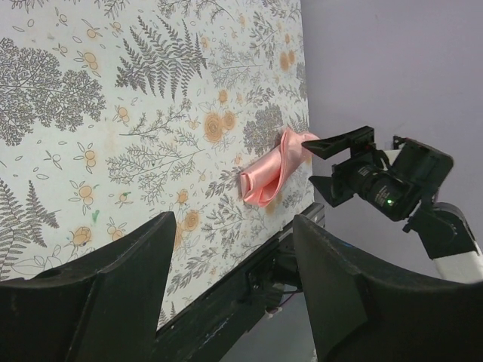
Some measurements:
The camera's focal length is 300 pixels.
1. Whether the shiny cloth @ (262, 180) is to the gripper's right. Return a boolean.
true
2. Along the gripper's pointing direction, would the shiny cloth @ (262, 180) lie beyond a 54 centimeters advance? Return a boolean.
false
